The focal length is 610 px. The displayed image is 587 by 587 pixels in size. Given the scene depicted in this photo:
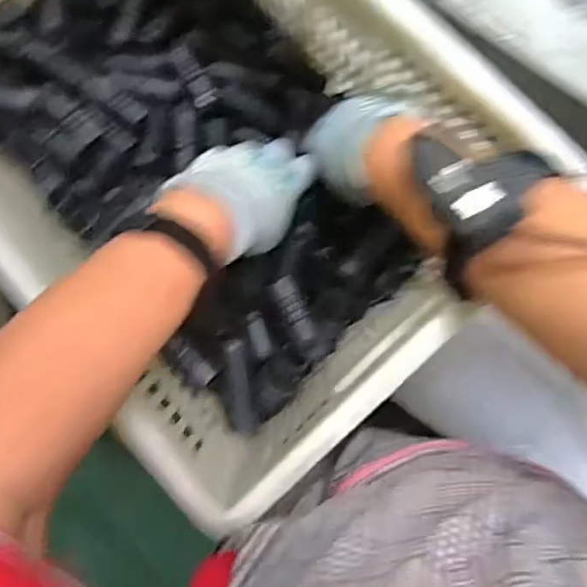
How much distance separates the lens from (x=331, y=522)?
0.33m

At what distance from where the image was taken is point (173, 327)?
362 mm

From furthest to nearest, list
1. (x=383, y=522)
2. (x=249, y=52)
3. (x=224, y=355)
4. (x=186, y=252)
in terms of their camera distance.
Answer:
(x=249, y=52) → (x=224, y=355) → (x=186, y=252) → (x=383, y=522)

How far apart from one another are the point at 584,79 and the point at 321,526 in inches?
14.48

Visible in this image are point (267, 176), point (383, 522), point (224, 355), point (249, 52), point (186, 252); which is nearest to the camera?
point (383, 522)

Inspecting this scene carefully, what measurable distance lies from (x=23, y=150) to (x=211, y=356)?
0.23m

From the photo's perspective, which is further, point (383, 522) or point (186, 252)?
point (186, 252)

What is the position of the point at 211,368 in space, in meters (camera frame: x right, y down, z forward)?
(-0.064, 0.054, 0.472)

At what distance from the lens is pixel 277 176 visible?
434 millimetres

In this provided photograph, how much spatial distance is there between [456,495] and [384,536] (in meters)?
0.06

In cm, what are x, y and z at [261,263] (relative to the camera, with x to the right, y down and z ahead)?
(-2.8, -2.7, 50.9)

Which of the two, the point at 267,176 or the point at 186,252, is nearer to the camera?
the point at 186,252

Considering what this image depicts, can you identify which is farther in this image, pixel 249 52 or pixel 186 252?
pixel 249 52

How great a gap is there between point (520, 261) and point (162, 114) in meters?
0.39

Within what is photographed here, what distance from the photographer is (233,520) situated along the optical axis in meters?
0.39

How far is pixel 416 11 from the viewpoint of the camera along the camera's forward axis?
1.195ft

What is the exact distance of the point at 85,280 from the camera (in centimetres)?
32.8

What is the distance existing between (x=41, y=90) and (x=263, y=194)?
241 mm

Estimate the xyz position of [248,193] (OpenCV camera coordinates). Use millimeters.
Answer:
(-31, -68, 402)

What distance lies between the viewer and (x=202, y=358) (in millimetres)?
469

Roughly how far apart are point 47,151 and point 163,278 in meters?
0.23

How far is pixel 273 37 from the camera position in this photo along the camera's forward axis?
57.4cm

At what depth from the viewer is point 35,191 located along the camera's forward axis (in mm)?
497
